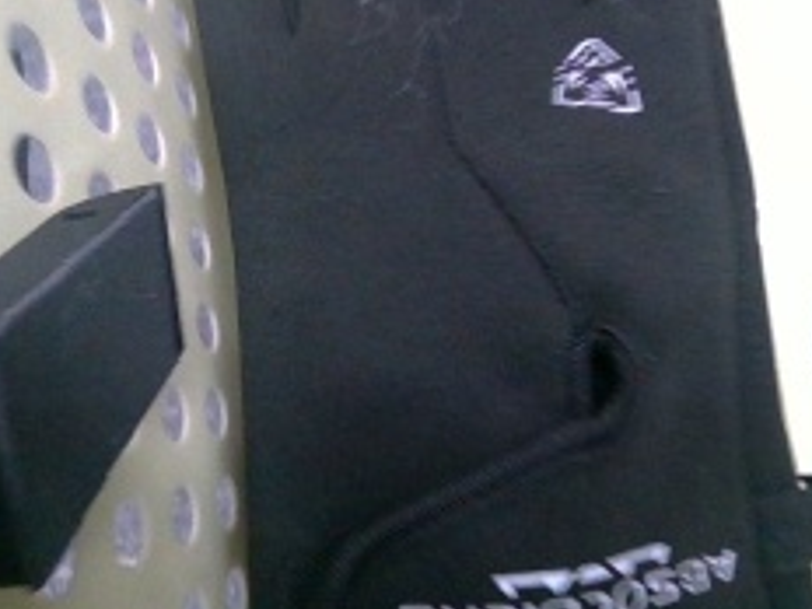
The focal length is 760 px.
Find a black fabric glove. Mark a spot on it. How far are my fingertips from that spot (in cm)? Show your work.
Where the fingertips would meet: pixel (519, 258), depth ≈ 11.2 cm
Black fabric glove: pixel (526, 491), depth ≈ 10.8 cm
Ahead = object depth - fingertip depth = 10.8 - 11.2 = -0.4 cm
Right of the fingertips ≈ 0.1 cm
Down from the fingertips ≈ 3.3 cm
Total distance = √(ahead² + right² + down²) = √((-0.4)² + 0.1² + 3.3²) = 3.3 cm
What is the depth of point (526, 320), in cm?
11.2
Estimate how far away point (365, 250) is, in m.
0.120
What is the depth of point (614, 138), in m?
0.120
